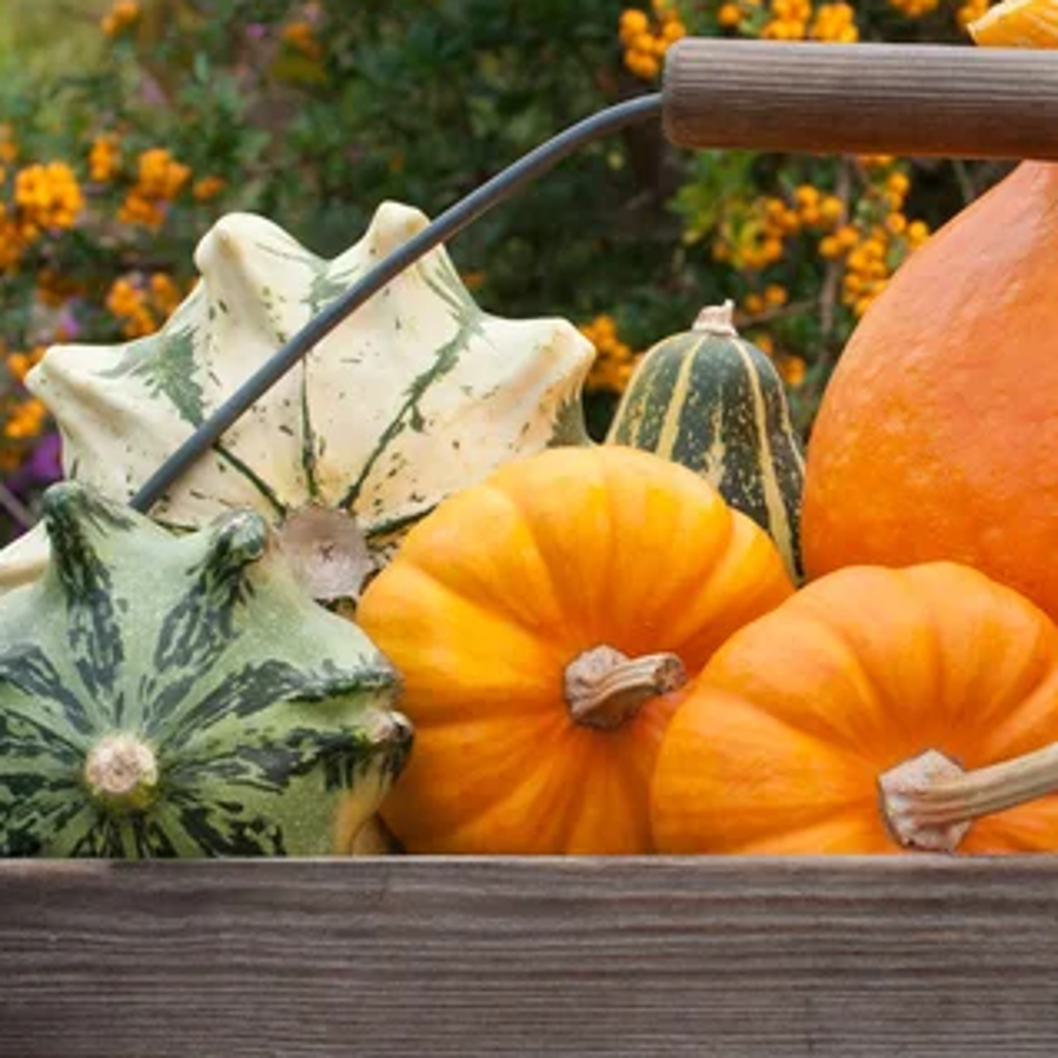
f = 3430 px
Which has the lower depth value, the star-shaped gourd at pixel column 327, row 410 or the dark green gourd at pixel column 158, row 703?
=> the dark green gourd
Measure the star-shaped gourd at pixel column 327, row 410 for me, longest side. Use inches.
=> ~5.6 inches
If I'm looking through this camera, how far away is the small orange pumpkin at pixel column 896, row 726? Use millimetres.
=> ~789 millimetres
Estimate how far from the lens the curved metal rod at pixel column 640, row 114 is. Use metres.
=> ~0.852 metres
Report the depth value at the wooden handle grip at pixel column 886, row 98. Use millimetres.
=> ~831 millimetres
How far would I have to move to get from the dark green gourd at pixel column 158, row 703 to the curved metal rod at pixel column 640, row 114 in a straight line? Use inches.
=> ~7.6 inches
